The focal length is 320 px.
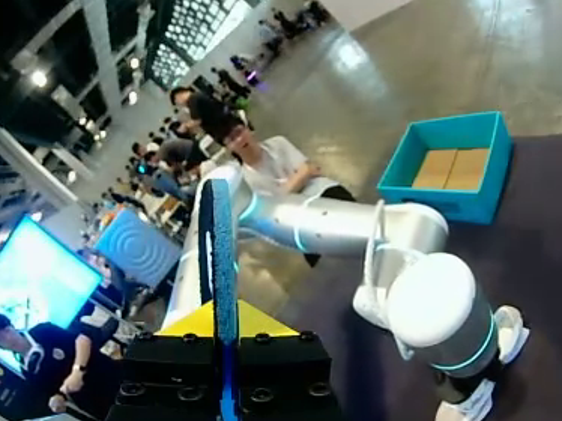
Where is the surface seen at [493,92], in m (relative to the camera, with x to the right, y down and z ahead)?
(1.782, -0.887, 2.026)

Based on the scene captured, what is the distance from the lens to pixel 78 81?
19.595 feet

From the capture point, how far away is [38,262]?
153.2 cm

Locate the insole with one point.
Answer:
(221, 230)

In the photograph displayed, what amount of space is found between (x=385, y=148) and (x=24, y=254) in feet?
9.83

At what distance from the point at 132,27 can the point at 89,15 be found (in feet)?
5.87

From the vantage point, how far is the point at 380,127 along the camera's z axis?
3051mm

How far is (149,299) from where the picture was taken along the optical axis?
14.237ft

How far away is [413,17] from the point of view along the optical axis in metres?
4.01

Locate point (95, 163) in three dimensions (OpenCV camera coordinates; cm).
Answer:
(-429.5, -106.9, 640.5)

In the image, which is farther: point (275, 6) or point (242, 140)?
point (275, 6)

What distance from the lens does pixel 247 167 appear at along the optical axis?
2.00 meters

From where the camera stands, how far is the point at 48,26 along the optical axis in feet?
12.99

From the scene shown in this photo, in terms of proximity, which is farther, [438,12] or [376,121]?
[438,12]

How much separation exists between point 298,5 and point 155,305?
693.1 centimetres

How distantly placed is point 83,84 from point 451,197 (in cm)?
797.1

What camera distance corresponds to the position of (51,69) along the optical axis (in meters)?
4.89

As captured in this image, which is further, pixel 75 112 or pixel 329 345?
pixel 75 112
